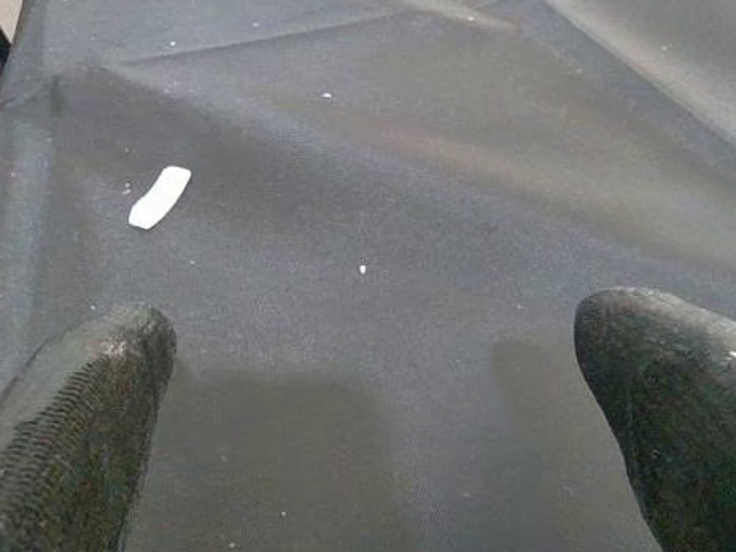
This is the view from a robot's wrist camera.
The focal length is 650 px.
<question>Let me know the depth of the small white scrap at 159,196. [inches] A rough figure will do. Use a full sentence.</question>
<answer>Along the camera's viewing axis, the small white scrap at 159,196 is 7in out.</answer>
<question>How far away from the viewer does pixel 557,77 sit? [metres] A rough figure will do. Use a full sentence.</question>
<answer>In this image, the depth of pixel 557,77 is roughly 0.21m.</answer>
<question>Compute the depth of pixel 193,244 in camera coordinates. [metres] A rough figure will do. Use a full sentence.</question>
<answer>Seen from the camera, pixel 193,244 lies at a depth of 0.16m.</answer>
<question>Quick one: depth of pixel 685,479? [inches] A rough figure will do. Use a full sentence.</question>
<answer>Pixel 685,479 has a depth from the camera of 3in.</answer>
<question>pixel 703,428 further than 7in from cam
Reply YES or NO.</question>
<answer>NO.</answer>
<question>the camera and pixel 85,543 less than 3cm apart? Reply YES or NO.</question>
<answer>NO.</answer>
